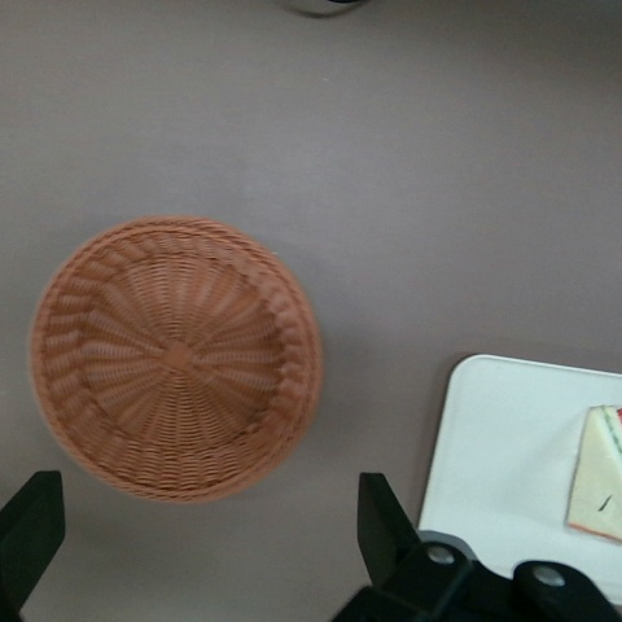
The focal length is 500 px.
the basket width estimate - 29 centimeters
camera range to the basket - 54 centimeters
